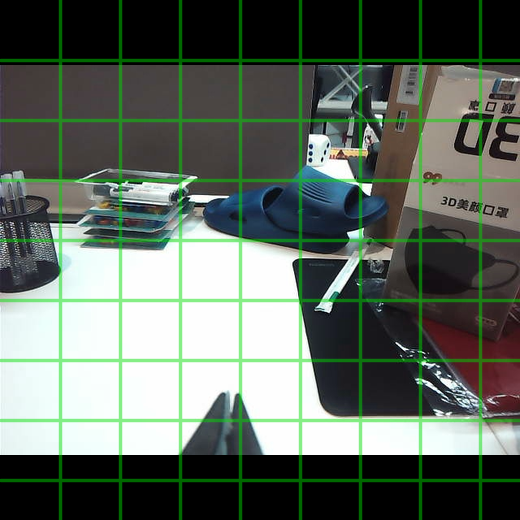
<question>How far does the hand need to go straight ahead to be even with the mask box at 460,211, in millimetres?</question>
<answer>About 273 mm</answer>
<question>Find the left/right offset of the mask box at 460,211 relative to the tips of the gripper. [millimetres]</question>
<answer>Right 193 mm</answer>
